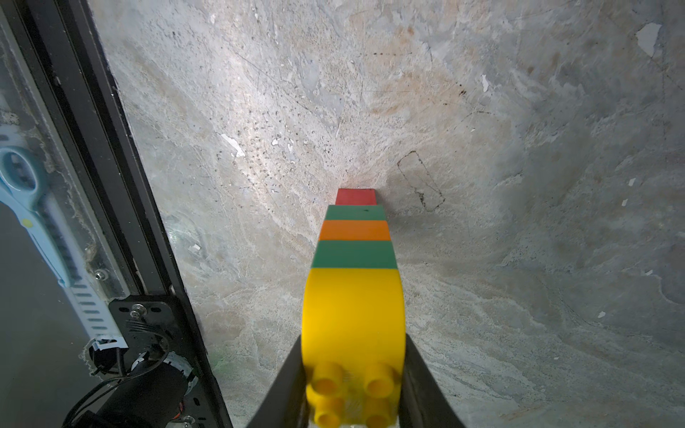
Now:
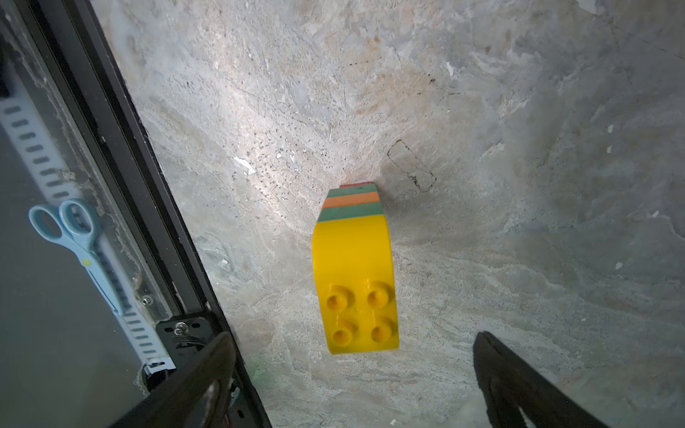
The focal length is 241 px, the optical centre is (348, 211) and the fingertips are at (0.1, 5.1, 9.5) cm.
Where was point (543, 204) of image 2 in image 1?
[546, 245]
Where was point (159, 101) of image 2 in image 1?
[135, 47]
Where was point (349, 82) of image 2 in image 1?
[370, 74]
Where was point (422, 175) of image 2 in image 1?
[430, 193]
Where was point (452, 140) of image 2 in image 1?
[470, 162]
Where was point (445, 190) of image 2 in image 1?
[451, 214]
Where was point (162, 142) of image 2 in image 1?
[134, 99]
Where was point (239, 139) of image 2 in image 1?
[231, 114]
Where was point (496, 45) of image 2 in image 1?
[541, 67]
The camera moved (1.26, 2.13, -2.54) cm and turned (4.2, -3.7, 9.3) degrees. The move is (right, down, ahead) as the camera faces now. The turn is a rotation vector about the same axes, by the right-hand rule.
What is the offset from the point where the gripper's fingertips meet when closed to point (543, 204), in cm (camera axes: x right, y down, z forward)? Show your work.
In image 1: (546, 245)
Lens distortion: small
With the camera's turn undone = (546, 245) rotated by (-4.2, 3.7, -9.3) degrees = (580, 230)
Parallax in x = 580 - 543 = 37 px
Pixels from centre = 580 - 348 = 232 px
Depth = (focal length * move right - pixels from centre * move ahead) / parallax = (241 * 1.26 - 232 * (-2.54)) / 37 = (303.66 - (-589.28)) / 37 = 892.94 / 37 = 24.1 cm
Right of the camera = (x - centre x) * depth / focal length = (543 - 348) * 24.1 / 241 = 19.5 cm
Down from the camera = (y - centre y) * depth / focal length = (204 - 211) * 24.1 / 241 = -0.7 cm
From the fingertips = (right, down, depth) - fingertips = (19.5, -0.7, 24.1) - (0.1, 5.1, 9.5) = (19.4, -5.8, 14.6) cm
Between the fingers? no
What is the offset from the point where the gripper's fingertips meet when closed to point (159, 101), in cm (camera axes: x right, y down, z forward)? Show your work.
In image 1: (135, 47)
Lens distortion: small, but non-square pixels can throw off triangulation
Depth by eye: about 22.2 cm
Right of the camera: about -17.5 cm
Down from the camera: about -9.5 cm
From the fingertips = (right, down, depth) - fingertips = (-17.5, -9.5, 22.2) - (0.1, 5.1, 9.5) = (-17.6, -14.6, 12.7) cm
Between the fingers? no
